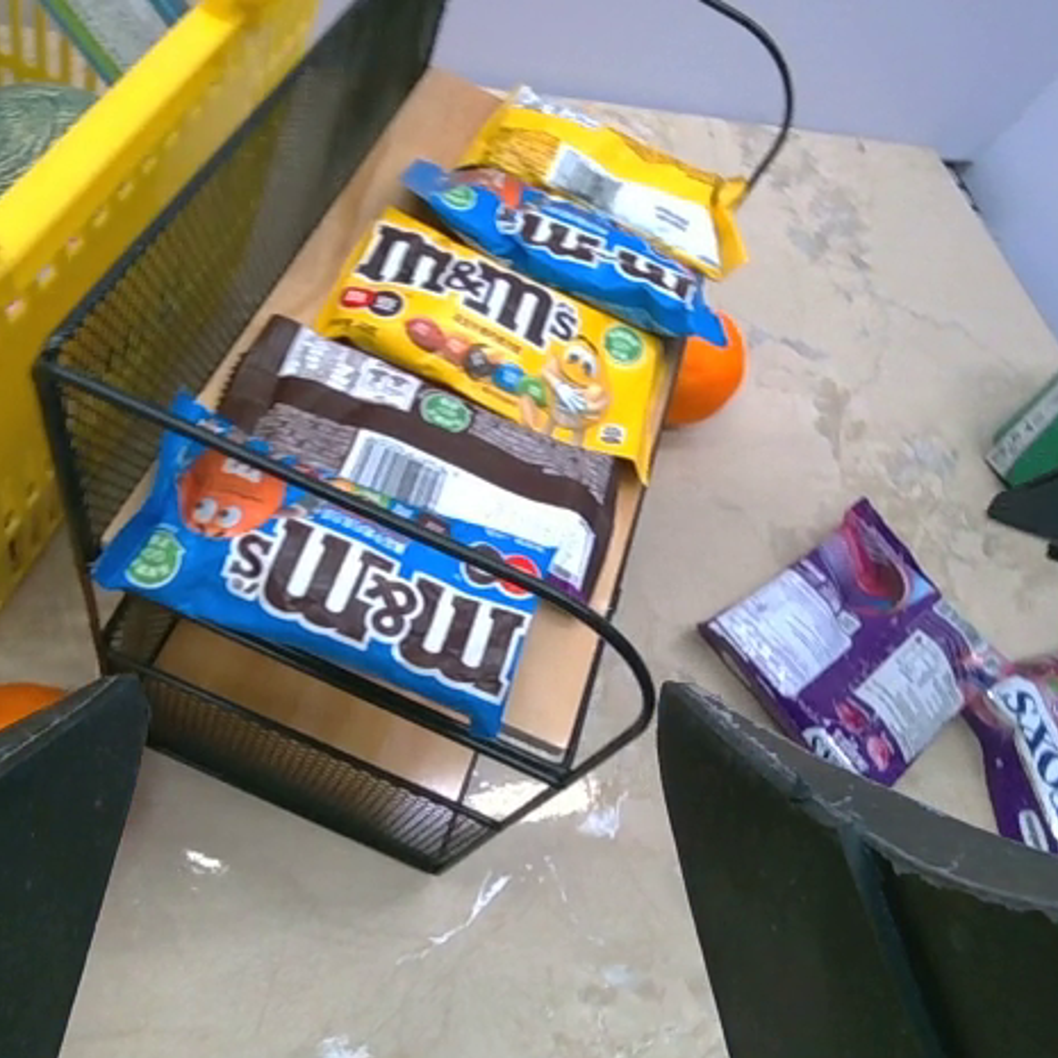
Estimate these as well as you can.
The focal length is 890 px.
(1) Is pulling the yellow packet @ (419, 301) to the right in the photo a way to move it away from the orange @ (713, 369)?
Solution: no
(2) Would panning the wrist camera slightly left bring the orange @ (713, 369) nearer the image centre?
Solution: no
